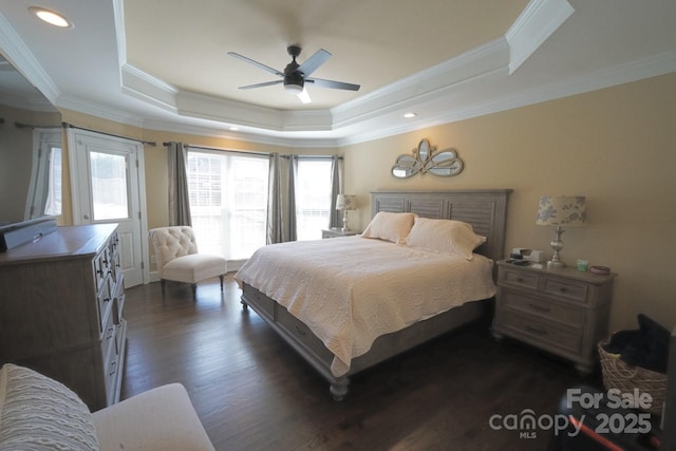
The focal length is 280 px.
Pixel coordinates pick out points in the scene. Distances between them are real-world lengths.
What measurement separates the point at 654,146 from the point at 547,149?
716 mm

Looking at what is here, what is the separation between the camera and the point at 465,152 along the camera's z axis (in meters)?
3.49

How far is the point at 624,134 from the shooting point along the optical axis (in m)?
2.31

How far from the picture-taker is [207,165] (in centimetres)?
471

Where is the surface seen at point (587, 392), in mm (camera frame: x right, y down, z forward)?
(1507, 1007, 1696)

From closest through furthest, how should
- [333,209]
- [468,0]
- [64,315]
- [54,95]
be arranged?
[64,315] → [468,0] → [54,95] → [333,209]

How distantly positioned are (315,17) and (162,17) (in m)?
1.20

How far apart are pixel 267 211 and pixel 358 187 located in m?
1.76

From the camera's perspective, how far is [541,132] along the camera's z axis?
280 centimetres

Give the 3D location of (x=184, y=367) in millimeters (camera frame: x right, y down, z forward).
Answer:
(-1252, 1153, 2291)

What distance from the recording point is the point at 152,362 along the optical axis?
2.33 meters

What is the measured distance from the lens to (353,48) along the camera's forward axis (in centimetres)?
265

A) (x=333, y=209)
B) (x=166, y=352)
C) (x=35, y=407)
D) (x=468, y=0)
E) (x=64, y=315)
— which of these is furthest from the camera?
(x=333, y=209)

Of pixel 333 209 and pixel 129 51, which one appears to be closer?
pixel 129 51

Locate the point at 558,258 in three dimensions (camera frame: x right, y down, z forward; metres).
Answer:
(1.99, 0.30, 2.54)

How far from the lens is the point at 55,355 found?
1.28 m

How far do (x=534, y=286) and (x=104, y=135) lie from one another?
5.21 m

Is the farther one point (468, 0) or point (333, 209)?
point (333, 209)

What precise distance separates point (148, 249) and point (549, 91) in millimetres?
5458

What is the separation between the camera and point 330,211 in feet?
18.2

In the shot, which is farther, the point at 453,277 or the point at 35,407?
the point at 453,277

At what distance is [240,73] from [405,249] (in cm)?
275

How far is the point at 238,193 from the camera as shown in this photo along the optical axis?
16.6 ft
